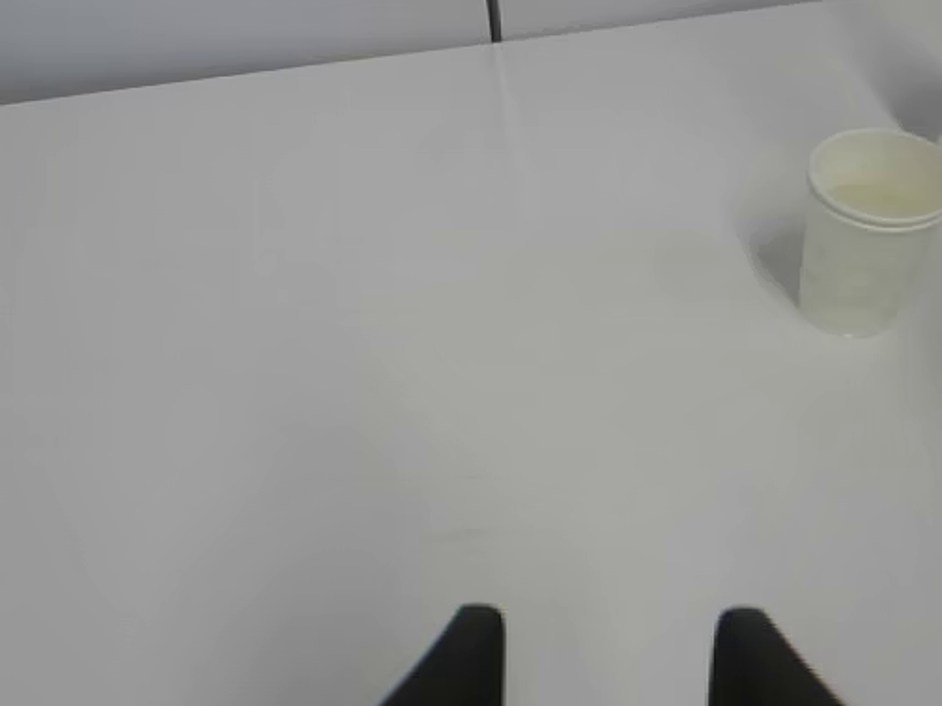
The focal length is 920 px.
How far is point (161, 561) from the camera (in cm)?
39.3
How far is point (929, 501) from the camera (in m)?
0.41
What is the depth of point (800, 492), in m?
0.41
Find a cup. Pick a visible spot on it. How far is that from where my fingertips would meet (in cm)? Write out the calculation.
Where the fingertips would meet: at (615, 650), depth: about 12.0 cm
Cup: at (883, 185), depth: about 45.6 cm
Forward = object depth - fingertip depth = 45.6 - 12.0 = 33.6 cm
Right of the fingertips: about 13.8 cm
Down from the fingertips: about -14.2 cm
Distance = sqrt(forward^2 + right^2 + down^2) = sqrt(33.6^2 + 13.8^2 + (-14.2)^2) = 39.0 cm
